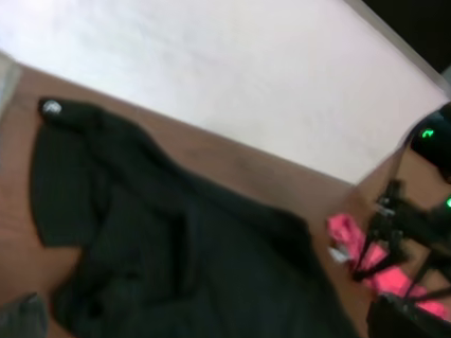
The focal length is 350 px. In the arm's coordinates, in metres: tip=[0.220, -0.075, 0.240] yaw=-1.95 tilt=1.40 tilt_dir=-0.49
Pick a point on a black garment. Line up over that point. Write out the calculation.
Black garment: pixel (196, 299)
Going straight down, the gripper lands: below the image
Error right in the image ≈ 0.140 m
Error up in the image ≈ 0.190 m
Image right, in the arm's axes = (cos(yaw), sin(yaw)) = (cos(-1.95), sin(-1.95)) = (-0.370, -0.929)
Image up, in the arm's axes = (-sin(yaw), cos(yaw)) = (0.929, -0.370)
Move = error right * image right + error up * image up = 0.140 * (-0.370, -0.929) + 0.190 * (0.929, -0.370) = (0.125, -0.200) m
Target = tip + move = (0.220, -0.075) + (0.125, -0.200) = (0.345, -0.275) m
Length of the move = sqrt(0.125^2 + (-0.200)^2) = 0.236 m
Already lined up (within 0.02 m)? 0.236 >= 0.02, so no
